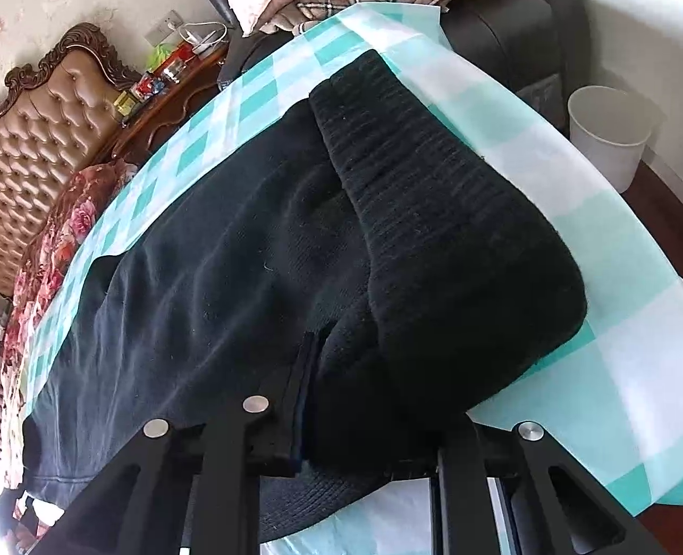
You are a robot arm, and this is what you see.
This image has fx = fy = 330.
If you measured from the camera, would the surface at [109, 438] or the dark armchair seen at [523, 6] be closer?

surface at [109, 438]

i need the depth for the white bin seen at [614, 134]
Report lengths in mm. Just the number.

556

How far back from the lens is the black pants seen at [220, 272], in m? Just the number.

0.174

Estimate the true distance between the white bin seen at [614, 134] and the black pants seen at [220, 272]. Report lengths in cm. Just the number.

92.2

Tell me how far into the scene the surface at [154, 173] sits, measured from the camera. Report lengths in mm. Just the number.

428

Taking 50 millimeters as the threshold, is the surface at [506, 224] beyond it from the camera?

yep

